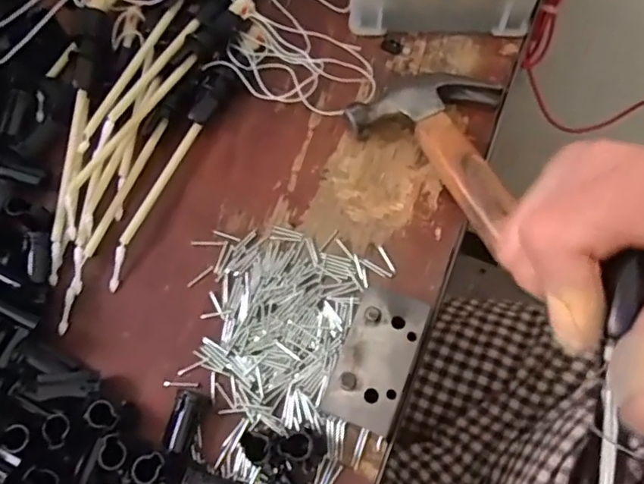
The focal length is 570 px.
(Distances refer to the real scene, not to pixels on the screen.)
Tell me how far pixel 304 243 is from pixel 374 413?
0.13 m

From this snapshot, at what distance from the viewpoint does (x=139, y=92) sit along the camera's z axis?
1.373 ft

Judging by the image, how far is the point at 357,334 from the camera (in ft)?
1.09

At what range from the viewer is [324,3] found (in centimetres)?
46.8

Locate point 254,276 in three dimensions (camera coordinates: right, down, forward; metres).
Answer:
(-0.046, 0.023, 0.385)

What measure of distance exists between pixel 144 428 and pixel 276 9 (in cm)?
33.3

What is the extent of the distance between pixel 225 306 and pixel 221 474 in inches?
4.06

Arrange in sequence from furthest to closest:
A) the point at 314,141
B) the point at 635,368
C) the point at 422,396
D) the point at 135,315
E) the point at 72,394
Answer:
1. the point at 422,396
2. the point at 314,141
3. the point at 135,315
4. the point at 72,394
5. the point at 635,368

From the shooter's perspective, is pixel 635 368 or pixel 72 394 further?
pixel 72 394

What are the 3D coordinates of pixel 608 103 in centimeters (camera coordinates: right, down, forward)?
(30.2, -14.6, 60.2)

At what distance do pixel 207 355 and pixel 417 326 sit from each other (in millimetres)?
136

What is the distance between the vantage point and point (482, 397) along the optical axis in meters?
0.46

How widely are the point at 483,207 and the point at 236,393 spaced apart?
0.20 metres

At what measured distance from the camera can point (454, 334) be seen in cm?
48.2

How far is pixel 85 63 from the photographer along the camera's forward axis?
0.42m

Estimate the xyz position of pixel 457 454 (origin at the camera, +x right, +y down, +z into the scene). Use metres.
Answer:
(0.107, 0.168, 0.453)

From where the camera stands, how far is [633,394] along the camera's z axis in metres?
0.15

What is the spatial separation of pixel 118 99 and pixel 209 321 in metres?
0.18

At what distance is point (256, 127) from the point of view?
0.43 m

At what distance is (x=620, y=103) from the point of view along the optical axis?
0.60 metres

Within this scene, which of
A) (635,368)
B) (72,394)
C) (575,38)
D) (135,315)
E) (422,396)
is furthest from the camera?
(575,38)

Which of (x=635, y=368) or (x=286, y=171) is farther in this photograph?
(x=286, y=171)
